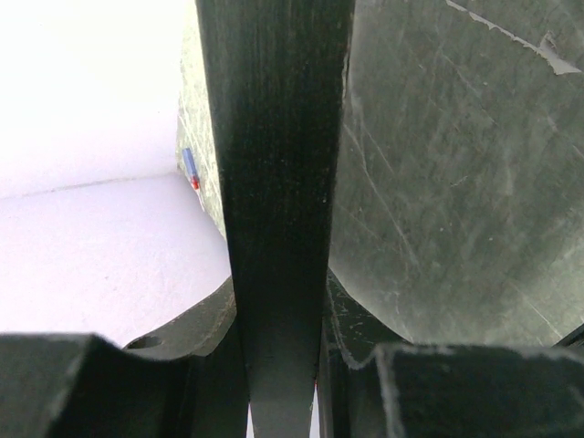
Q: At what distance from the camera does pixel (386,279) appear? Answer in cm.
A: 40.4 cm
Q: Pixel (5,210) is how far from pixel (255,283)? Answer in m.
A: 0.808 m
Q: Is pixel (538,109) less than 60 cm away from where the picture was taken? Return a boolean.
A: true
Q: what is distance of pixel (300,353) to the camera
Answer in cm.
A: 10.1 cm
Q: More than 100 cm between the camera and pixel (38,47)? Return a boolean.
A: false
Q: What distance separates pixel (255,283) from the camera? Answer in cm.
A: 8.4 cm
